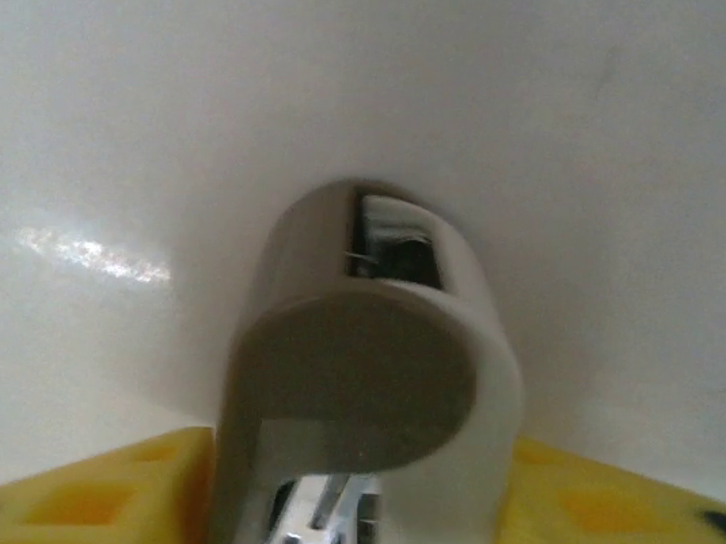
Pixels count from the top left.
Is pixel (425,229) less than 4 cm out from the lens?
A) Yes
B) No
Answer: B
From where the camera sits, does pixel (421,87) lie nearer than pixel (635,403)?
A) No
B) Yes
Answer: B
Which of pixel (201,297) and pixel (25,453) is the camera farther from?
A) pixel (25,453)
B) pixel (201,297)
Answer: A
